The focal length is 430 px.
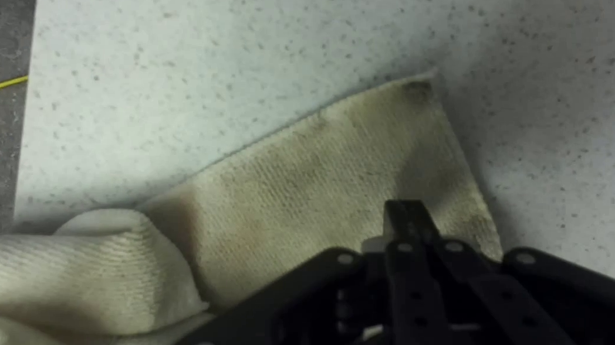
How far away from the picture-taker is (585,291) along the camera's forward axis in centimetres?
10.2

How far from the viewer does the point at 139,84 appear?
16.1 cm

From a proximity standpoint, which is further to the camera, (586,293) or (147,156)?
(147,156)

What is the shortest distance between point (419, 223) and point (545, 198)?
2.89 inches

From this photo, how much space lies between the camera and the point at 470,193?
173mm

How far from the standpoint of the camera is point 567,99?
0.539 ft

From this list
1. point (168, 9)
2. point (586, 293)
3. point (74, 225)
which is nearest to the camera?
point (586, 293)

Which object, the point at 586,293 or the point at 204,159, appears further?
the point at 204,159

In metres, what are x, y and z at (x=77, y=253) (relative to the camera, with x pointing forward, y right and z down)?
(0.159, -0.083, 0.029)

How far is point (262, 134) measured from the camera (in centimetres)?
16.8

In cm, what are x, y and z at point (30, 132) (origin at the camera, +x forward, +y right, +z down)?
(17.0, -10.7, -1.6)

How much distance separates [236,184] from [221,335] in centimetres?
8.7

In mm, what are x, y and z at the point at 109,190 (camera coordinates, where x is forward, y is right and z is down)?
(177, -80, 7)

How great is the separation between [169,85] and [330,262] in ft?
0.301

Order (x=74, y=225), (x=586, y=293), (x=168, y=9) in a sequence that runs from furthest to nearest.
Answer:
(x=74, y=225), (x=168, y=9), (x=586, y=293)

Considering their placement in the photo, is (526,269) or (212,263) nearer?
(526,269)

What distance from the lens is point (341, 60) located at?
15.8 centimetres

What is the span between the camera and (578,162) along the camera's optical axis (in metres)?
0.174

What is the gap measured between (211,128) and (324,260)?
0.076 meters

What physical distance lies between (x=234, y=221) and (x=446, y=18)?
4.46 inches

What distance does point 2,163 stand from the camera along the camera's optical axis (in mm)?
1067

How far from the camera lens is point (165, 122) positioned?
0.166m

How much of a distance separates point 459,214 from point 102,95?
147 millimetres
